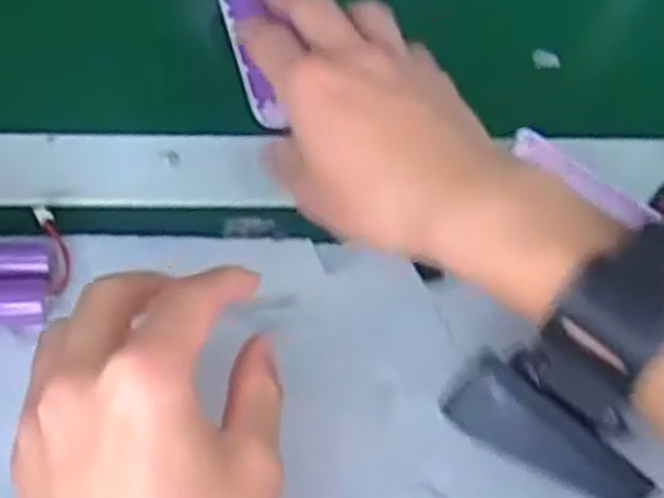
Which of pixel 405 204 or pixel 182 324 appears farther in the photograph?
pixel 405 204

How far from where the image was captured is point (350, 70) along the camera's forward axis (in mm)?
368

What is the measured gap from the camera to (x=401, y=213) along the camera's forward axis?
0.347m

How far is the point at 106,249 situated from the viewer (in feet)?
1.333

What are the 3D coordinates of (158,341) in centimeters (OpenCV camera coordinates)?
(-5.2, 2.7, 28.6)

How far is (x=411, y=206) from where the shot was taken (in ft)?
1.131

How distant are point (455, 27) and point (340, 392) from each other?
22.90 inches

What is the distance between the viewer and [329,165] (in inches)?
14.20

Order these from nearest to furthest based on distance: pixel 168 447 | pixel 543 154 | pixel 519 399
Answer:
1. pixel 168 447
2. pixel 519 399
3. pixel 543 154

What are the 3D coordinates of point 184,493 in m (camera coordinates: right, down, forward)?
(-0.041, 0.067, 0.270)

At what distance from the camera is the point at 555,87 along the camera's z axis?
97.4 centimetres

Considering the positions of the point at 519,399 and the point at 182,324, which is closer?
the point at 182,324

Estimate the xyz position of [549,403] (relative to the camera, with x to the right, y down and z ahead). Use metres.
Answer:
(0.072, 0.051, 0.339)

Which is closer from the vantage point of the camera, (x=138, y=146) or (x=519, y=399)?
(x=519, y=399)

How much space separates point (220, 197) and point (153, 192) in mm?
31

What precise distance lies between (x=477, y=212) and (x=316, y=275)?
0.331 feet

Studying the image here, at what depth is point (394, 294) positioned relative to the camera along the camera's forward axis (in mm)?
416

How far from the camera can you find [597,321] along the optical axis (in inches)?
12.39

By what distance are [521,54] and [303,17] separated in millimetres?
573

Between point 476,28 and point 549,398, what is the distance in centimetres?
62.1

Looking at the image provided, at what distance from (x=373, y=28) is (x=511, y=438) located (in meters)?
0.173

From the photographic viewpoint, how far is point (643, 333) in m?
0.309

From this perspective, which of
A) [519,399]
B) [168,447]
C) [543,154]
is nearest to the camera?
[168,447]
